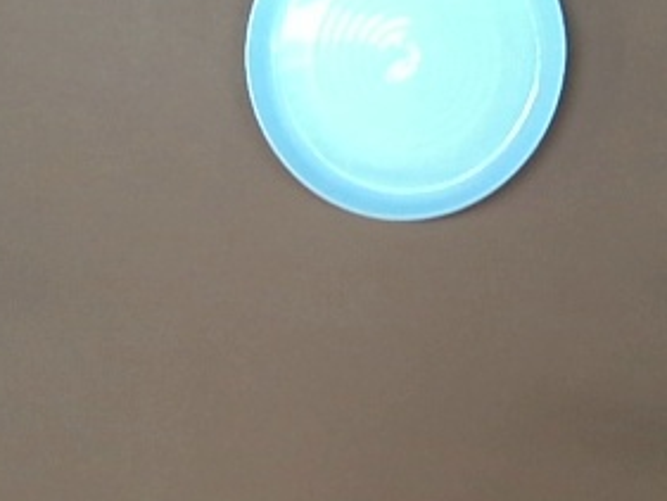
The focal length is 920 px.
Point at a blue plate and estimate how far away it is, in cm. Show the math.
Position in the image: (407, 46)
Endpoints: (245, 53), (566, 53)
Size in pixels = 566 - 245 = 321 px
Physical size ~ 18.6 cm
Depth = focal length * physical size / size in pixels = 920 * 18.6 / 321 = 53.3 cm
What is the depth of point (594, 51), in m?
0.529
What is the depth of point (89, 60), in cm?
57.6
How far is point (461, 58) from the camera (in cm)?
53.2
